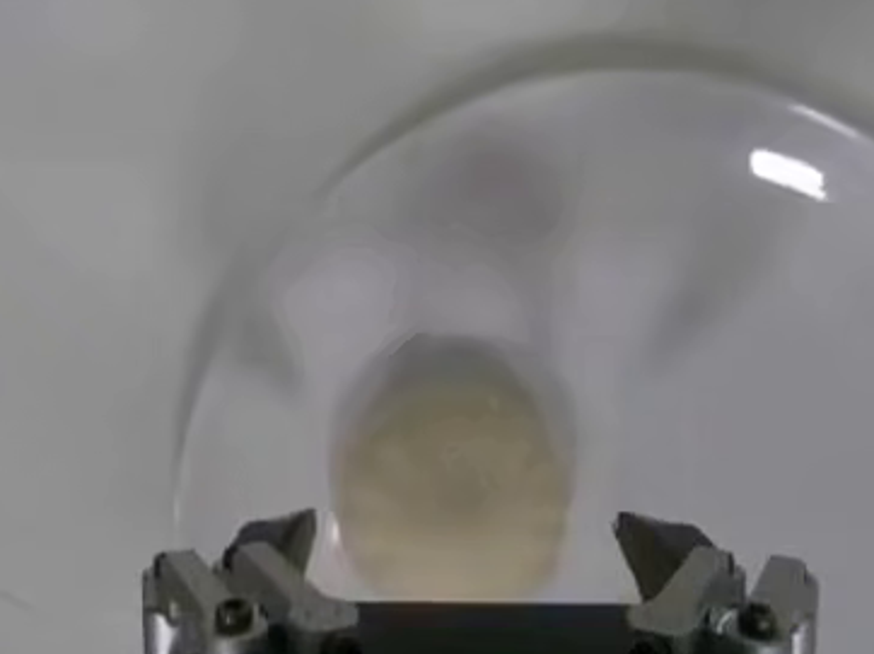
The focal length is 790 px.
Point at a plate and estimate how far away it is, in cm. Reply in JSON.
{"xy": [810, 377], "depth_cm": 29.1}
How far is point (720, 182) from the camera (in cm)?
27.9
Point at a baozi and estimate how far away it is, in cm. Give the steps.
Location: (452, 466)
Edges: (334, 471), (568, 471)
Size in the image = 568 - 334 = 234 px
Physical size ≈ 8.4 cm
Depth = focal length · physical size / size in the image = 790 · 8.4 / 234 = 28.4 cm
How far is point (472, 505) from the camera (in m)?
0.281
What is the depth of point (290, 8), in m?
0.285
